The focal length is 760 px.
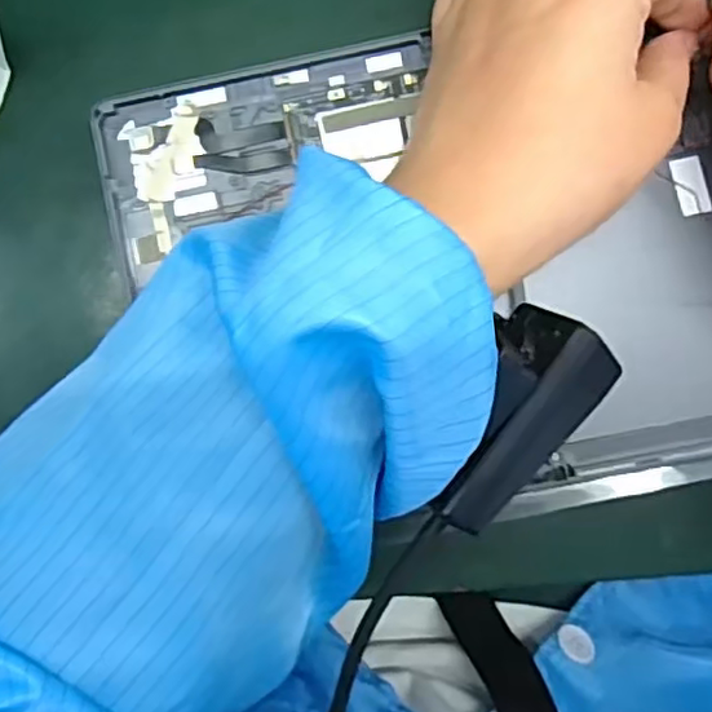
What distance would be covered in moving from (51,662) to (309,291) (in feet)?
0.393

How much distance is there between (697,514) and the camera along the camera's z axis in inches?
12.33

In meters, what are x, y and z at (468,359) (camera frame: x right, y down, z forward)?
(0.028, 0.000, 0.197)

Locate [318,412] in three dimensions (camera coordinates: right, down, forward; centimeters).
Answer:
(-1.0, 1.4, 19.9)

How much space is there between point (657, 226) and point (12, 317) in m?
0.251

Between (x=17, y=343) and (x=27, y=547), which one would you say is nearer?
(x=27, y=547)

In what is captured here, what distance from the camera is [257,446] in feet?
0.677

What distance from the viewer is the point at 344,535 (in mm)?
223

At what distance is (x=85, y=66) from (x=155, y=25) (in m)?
0.034

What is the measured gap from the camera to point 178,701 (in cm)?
21.4

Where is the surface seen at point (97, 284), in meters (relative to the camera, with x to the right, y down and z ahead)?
(-0.106, -0.030, 0.301)

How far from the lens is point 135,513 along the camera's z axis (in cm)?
20.9

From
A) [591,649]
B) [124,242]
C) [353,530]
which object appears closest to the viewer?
[353,530]

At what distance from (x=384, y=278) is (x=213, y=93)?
13.2 cm

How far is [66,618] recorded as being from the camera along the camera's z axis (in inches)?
8.15

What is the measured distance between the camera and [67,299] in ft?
0.982

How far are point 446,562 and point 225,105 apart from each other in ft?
0.626

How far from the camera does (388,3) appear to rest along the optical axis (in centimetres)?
29.8

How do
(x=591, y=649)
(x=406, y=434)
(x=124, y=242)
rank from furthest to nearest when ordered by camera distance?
(x=591, y=649)
(x=124, y=242)
(x=406, y=434)

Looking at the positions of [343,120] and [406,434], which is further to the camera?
[343,120]

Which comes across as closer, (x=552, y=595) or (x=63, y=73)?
(x=63, y=73)

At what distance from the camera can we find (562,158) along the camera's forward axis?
0.207m

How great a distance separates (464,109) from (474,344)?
7.1cm
